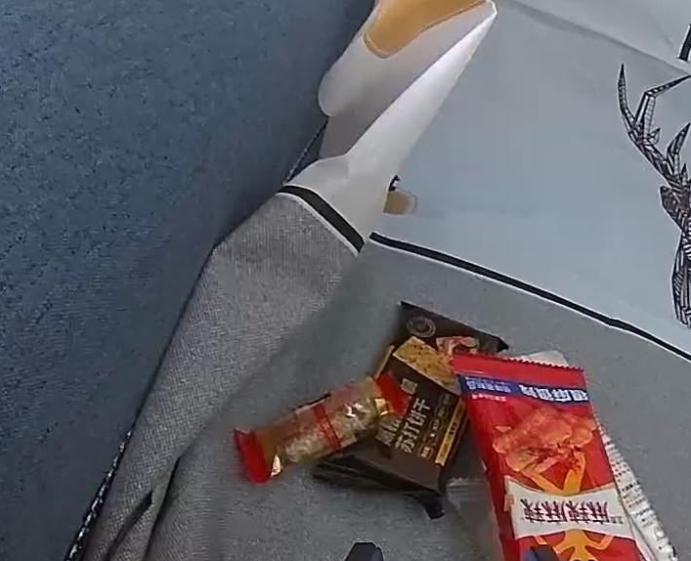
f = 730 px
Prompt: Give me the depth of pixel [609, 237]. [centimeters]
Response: Somewhere near 45.3 centimeters.

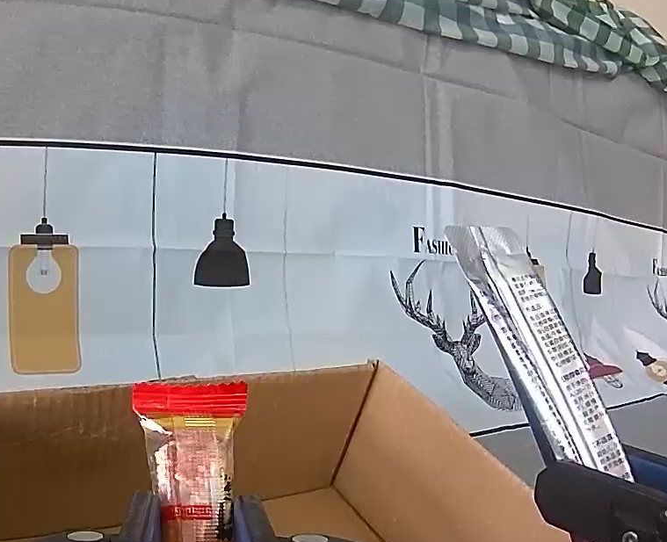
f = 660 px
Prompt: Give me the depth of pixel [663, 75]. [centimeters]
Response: Somewhere near 102.7 centimeters.

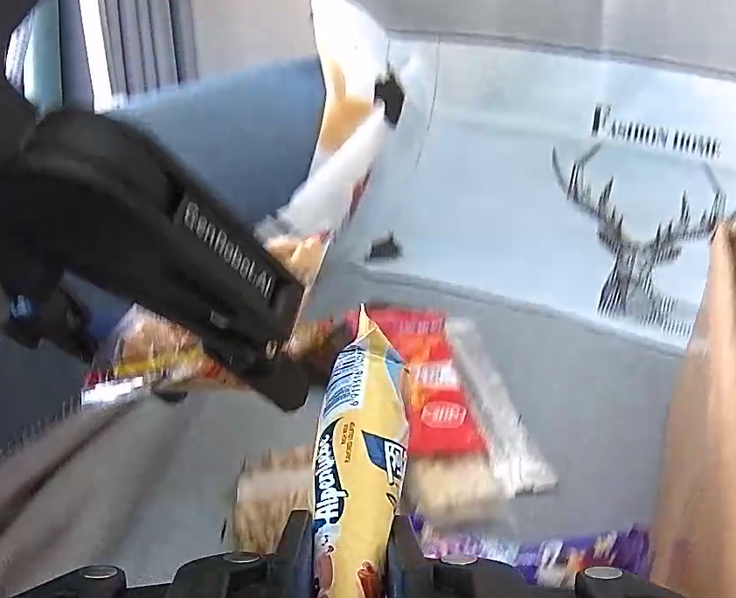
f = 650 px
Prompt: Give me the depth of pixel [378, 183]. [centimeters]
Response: Somewhere near 63.8 centimeters.

